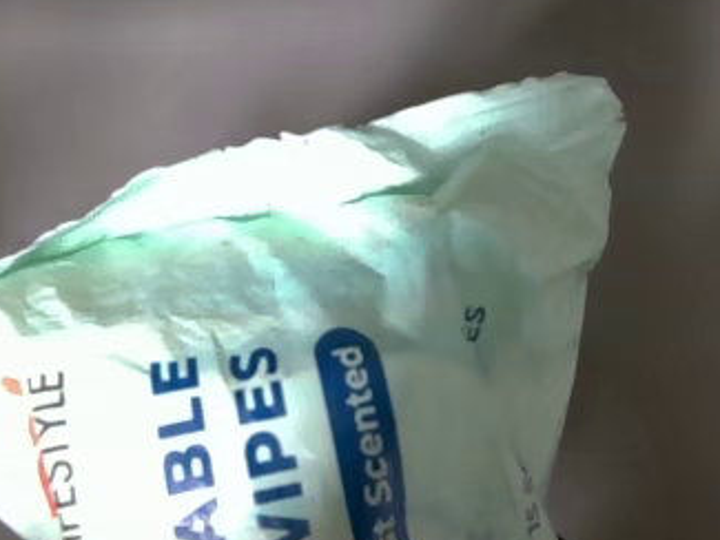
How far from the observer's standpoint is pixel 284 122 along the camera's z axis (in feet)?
0.516

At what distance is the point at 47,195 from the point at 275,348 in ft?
0.327

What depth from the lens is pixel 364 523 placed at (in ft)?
0.207

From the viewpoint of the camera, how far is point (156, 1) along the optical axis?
148 mm

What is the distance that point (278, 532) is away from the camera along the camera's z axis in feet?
0.204

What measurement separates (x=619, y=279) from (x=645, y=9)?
64mm

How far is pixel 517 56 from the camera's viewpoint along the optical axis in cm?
16.7

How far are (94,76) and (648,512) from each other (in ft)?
0.566

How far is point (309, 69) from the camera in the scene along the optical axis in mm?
157

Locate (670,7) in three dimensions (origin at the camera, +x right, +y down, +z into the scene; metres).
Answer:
(0.073, -0.061, 0.173)

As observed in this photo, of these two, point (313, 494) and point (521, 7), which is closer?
point (313, 494)

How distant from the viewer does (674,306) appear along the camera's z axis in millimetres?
185

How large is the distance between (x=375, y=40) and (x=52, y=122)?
2.74 inches

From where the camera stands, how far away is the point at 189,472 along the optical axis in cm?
6.3

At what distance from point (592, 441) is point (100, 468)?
0.149 meters

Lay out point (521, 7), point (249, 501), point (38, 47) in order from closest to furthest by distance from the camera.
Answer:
point (249, 501), point (38, 47), point (521, 7)

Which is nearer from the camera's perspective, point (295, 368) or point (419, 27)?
point (295, 368)

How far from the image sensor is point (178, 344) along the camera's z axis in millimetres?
68

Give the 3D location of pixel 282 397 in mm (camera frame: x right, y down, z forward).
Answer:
(-7, 12, 66)

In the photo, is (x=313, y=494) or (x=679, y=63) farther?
(x=679, y=63)

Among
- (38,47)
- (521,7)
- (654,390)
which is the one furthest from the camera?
(654,390)

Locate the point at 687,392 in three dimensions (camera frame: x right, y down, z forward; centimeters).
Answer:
(8.7, 3.3, 18.8)
